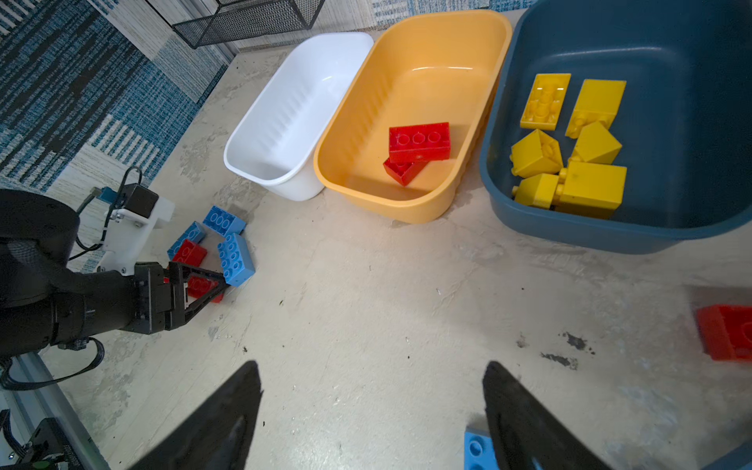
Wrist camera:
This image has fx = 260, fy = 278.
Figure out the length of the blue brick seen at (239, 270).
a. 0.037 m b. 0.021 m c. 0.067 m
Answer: c.
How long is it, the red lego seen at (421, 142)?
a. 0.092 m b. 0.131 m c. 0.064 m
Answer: c.
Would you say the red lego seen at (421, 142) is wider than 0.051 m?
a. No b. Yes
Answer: a.
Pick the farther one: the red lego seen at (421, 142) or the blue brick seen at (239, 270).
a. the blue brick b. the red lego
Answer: a.
